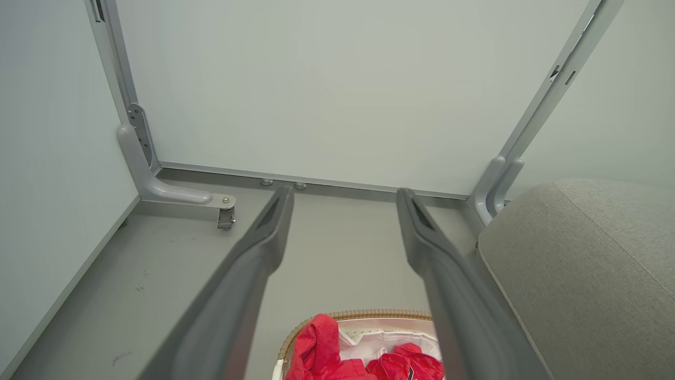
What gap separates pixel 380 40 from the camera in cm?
55.9

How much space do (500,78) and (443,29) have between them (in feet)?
0.656

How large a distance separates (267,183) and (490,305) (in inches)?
32.99

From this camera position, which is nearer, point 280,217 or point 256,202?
point 280,217

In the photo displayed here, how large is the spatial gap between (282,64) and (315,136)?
7.53 inches

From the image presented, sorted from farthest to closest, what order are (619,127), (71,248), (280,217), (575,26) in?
(619,127) → (575,26) → (71,248) → (280,217)

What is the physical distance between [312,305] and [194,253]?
318 millimetres

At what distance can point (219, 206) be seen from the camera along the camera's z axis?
0.651 metres

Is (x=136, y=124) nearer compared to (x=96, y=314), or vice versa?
(x=96, y=314)

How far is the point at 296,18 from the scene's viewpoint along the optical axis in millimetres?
522

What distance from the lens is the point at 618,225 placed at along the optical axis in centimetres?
39.3

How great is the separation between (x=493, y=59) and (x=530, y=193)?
1.079 feet

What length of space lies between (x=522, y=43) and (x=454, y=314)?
75.8 centimetres

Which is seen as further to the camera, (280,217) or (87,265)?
(87,265)

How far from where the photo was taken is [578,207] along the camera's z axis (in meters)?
0.443

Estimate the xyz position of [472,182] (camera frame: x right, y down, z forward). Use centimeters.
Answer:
(44.0, -6.0, 83.4)

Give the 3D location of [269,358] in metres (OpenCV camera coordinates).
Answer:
(-0.133, 0.301, 0.480)

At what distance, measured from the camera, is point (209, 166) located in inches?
29.02

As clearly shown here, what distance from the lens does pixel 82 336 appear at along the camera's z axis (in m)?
0.441

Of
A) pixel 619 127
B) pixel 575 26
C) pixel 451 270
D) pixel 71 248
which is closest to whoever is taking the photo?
pixel 451 270

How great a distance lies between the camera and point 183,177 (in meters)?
0.813

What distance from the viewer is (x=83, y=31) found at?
38.2 cm

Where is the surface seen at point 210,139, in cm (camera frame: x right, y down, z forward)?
(-34.7, -16.8, 68.4)
